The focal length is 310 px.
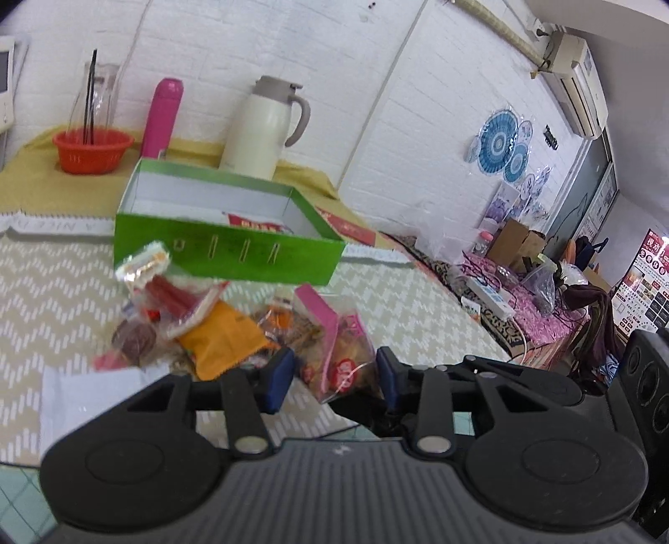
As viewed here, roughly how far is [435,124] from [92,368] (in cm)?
109.3

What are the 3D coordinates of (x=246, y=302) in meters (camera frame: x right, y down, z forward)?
(-0.105, 0.026, 0.324)

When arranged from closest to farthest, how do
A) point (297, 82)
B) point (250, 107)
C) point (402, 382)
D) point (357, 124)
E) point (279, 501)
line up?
point (279, 501)
point (402, 382)
point (250, 107)
point (297, 82)
point (357, 124)

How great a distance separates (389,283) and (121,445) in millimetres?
485

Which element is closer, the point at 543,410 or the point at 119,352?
the point at 543,410

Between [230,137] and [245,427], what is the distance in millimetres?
678

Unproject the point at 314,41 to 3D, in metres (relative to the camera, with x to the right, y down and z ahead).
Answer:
(-0.074, -0.583, 0.604)

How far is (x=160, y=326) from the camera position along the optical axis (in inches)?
8.11

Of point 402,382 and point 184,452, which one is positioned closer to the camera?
point 184,452

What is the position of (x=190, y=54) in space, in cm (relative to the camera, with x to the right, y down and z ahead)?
(-33.7, -48.8, 48.6)

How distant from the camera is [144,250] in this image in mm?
258

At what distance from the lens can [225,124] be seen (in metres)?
0.636

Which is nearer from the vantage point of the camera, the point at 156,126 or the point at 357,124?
the point at 156,126

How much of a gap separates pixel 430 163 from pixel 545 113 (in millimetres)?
876

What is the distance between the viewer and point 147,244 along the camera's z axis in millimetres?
268

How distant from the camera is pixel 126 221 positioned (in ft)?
0.799

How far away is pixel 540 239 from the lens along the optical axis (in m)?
1.443

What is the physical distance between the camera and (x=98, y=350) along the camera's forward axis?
7.34 inches

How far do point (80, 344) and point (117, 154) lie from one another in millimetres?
425

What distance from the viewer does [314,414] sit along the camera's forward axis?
240 mm

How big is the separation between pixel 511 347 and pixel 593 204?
105.93 inches

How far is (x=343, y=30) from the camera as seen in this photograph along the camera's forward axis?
0.613m

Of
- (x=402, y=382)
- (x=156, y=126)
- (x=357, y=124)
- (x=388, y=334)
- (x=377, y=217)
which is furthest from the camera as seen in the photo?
(x=377, y=217)
